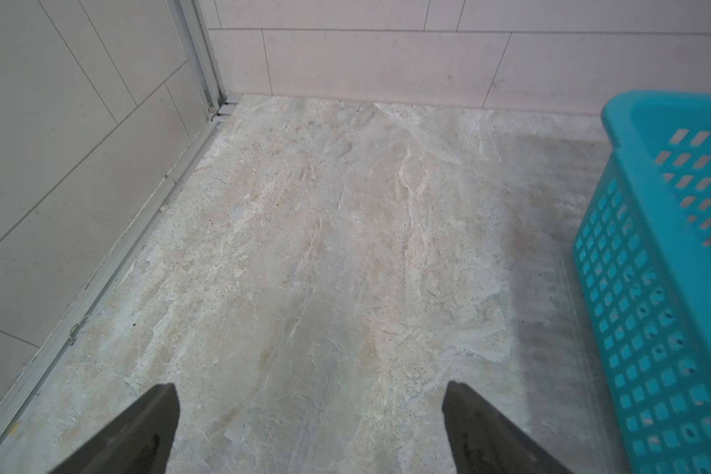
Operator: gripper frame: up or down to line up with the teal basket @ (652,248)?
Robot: up
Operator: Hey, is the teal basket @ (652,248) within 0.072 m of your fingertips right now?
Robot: no
